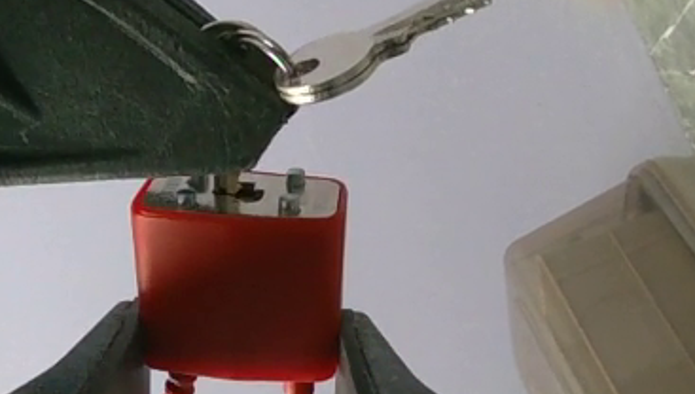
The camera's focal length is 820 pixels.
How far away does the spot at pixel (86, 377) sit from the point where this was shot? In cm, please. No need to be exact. 10 centimeters
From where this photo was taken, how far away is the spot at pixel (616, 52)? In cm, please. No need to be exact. 73 centimeters
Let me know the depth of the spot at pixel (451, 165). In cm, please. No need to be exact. 72 centimeters
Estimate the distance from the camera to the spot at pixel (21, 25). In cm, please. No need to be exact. 11 centimeters
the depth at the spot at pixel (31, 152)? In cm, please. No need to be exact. 12 centimeters
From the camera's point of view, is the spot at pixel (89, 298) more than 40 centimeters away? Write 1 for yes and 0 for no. 1
